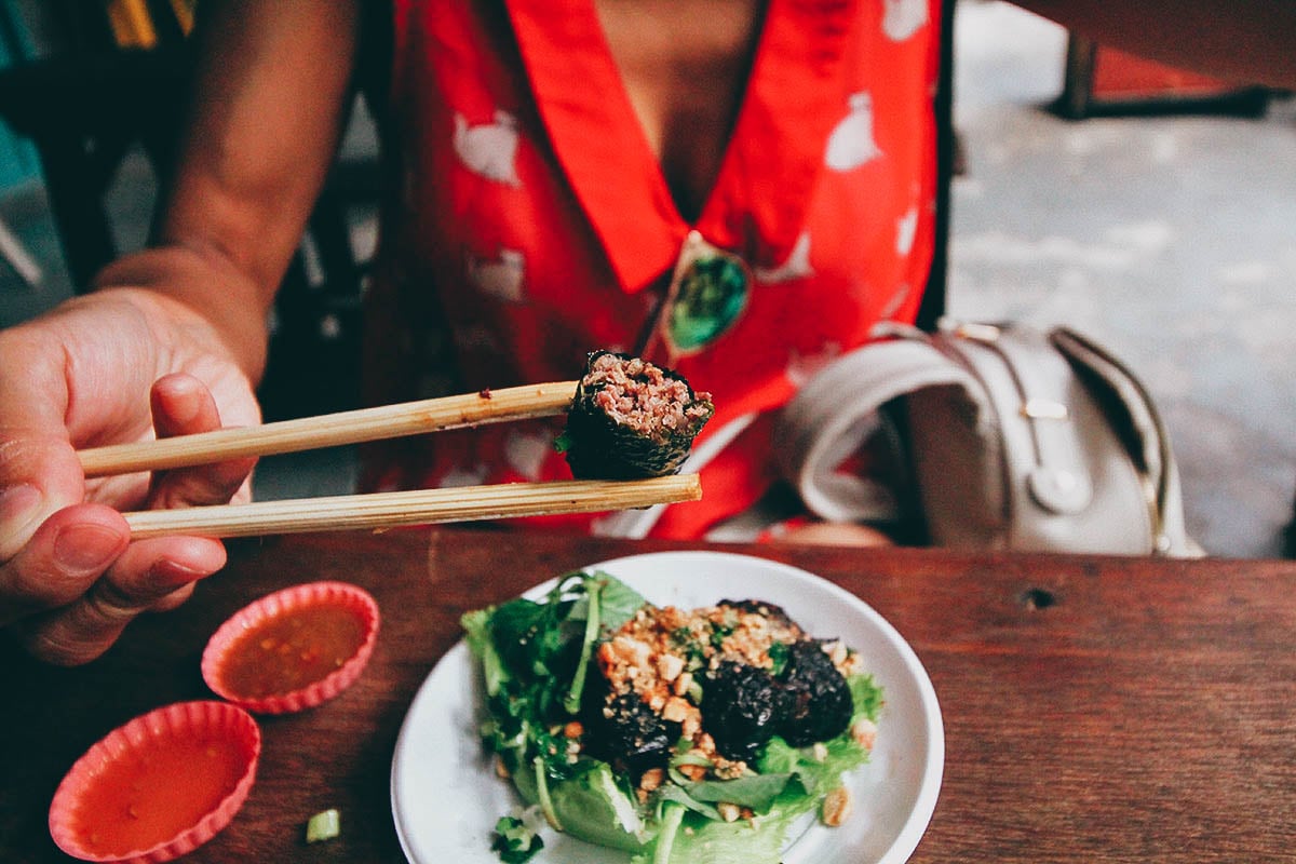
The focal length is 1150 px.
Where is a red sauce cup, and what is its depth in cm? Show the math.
Position in the image: (293, 648)
Edge pixels: (207, 683), (377, 611)
Size in the image = √((377 - 207)² + (683 - 611)²) = 185 px
Actual size ≈ 6.2 cm
Distance from the camera = focal length × actual size / size in the image = 1150 × 6.2 / 185 = 38.5 cm
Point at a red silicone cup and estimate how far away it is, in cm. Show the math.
Position in the image: (285, 609)
Edge pixels: (205, 680), (377, 609)
Size in the image = √((377 - 205)² + (680 - 609)²) = 186 px
Actual size ≈ 6.3 cm
Distance from the camera = focal length × actual size / size in the image = 1150 × 6.3 / 186 = 39.0 cm
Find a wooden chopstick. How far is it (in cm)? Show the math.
Position in the image: (416, 505)
Edge pixels: (132, 525), (700, 486)
Size in the image = √((700 - 132)² + (525 - 486)²) = 569 px
Actual size ≈ 14.9 cm
Distance from the camera = focal length × actual size / size in the image = 1150 × 14.9 / 569 = 30.1 cm
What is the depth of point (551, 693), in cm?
35.8
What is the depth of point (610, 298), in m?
0.478
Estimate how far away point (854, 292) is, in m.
0.503
